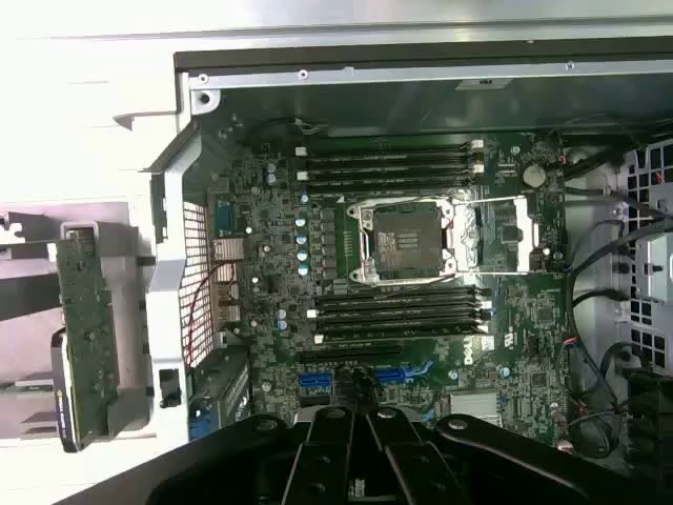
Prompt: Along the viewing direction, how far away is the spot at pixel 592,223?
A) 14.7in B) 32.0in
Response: A

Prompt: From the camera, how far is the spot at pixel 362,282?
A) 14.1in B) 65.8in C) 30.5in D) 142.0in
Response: A

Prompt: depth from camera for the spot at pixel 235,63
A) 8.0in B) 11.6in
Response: A

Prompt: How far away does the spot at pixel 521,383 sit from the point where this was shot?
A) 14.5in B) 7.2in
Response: A

